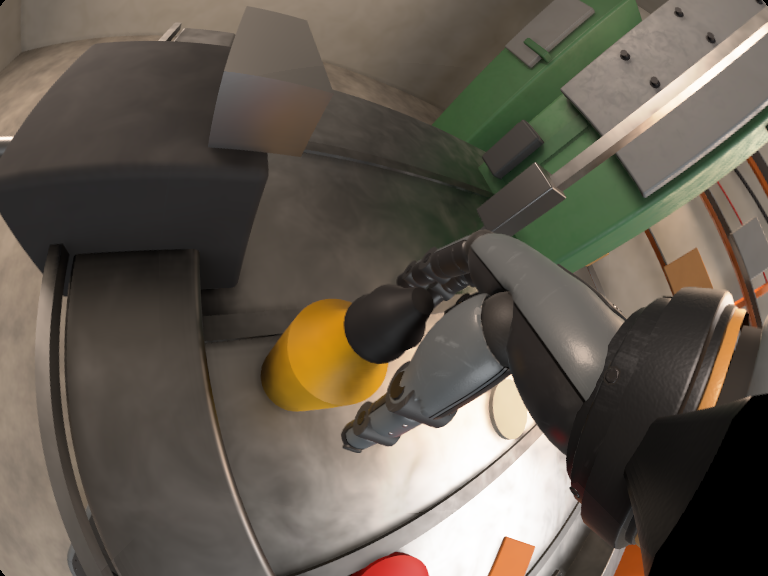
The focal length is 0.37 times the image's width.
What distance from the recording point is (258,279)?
0.28m

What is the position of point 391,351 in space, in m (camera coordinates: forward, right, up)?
(0.124, 0.003, -0.028)

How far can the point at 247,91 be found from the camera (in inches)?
4.28

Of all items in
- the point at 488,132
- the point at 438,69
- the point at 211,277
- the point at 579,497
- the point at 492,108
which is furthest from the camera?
the point at 438,69

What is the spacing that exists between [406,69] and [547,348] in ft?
13.38

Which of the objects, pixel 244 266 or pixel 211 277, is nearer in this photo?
pixel 211 277

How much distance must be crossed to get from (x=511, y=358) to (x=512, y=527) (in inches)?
17.88

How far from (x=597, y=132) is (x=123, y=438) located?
86.1 cm

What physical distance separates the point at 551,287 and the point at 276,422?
25.0cm

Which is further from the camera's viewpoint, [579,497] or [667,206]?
[667,206]

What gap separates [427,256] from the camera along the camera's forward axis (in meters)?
0.17

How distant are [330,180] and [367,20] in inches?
130.51

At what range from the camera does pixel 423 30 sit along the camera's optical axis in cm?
243.1

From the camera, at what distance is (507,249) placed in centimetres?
9.9

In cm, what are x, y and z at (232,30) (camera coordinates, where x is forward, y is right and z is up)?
(180.6, -156.2, 265.6)

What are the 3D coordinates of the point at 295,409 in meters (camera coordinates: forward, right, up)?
(0.220, -0.075, -0.103)

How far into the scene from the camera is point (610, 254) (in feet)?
7.74

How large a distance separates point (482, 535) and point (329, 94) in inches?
19.62

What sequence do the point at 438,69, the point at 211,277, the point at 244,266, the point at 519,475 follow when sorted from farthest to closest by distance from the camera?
the point at 438,69, the point at 519,475, the point at 244,266, the point at 211,277

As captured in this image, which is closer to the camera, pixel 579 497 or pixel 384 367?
pixel 579 497

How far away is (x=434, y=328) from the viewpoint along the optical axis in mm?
97

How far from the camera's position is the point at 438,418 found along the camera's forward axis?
0.330 ft

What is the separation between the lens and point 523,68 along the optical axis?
1.79 m
